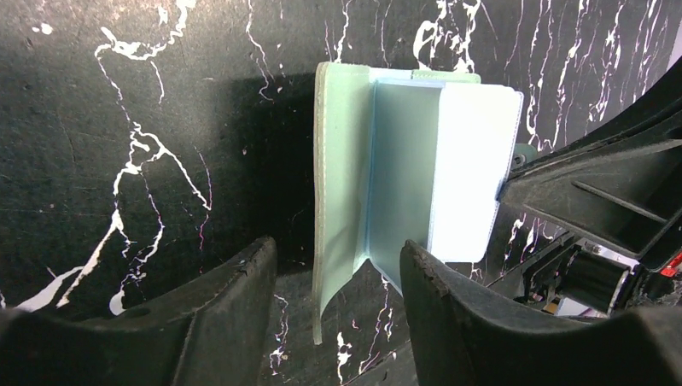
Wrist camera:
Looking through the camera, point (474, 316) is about 7 centimeters away.
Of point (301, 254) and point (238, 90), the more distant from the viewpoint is point (301, 254).
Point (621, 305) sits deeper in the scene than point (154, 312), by 32 centimeters.
